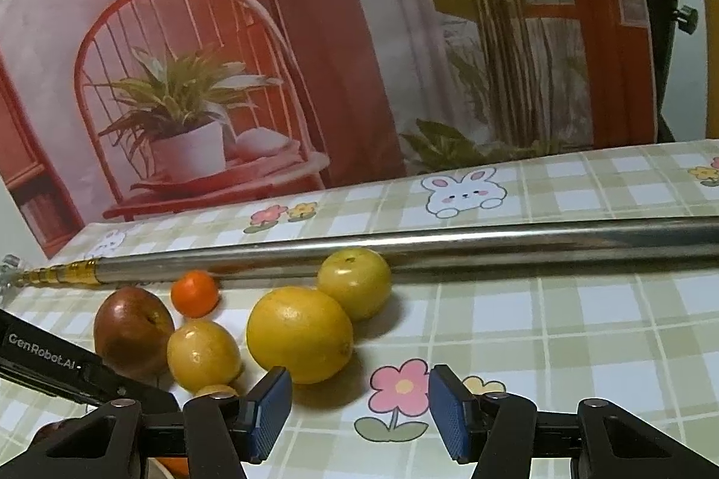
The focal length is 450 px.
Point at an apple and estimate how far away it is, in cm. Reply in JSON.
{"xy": [131, 325], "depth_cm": 27.4}
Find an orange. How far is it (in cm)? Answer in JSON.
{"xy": [194, 295], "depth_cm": 33.4}
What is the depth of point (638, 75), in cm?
49.5
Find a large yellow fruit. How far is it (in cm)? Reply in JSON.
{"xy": [298, 331], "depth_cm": 23.1}
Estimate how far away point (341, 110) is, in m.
0.620
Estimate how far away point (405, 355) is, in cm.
25.8
